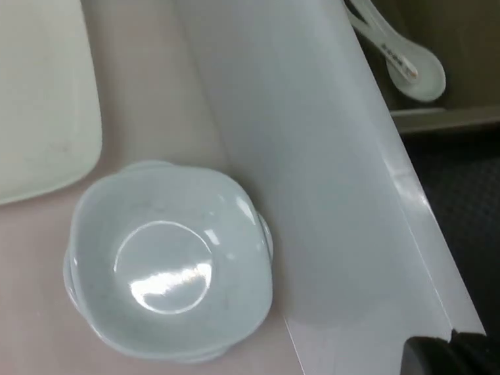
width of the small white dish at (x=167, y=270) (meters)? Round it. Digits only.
0.13
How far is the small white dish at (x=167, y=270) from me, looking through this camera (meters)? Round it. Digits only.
0.39
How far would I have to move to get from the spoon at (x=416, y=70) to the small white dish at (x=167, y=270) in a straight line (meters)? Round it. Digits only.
0.29
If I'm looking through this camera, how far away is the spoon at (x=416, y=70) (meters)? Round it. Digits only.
0.52
